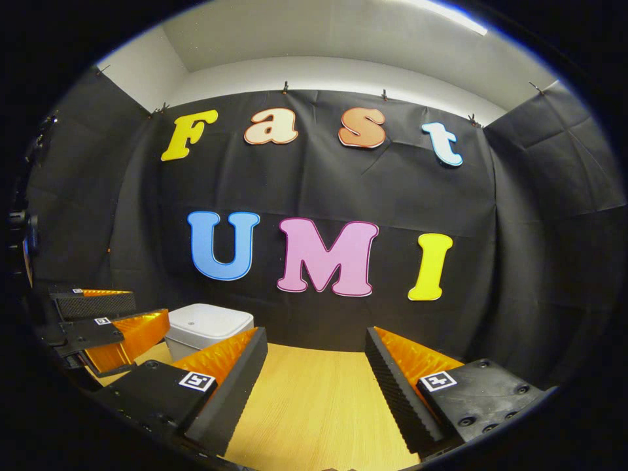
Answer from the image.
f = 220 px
Input: distance from camera to point x=434, y=156? Tell me briefly.
Output: Approximately 81.7 centimetres.
Input: Please report the distance between the lens and point x=214, y=116. Tell me briefly.
Output: I'd say 82.8 centimetres.
Input: How far off is point x=262, y=284 from whoever took this picture? Tell me briefly.
Output: Depth: 82.1 centimetres.
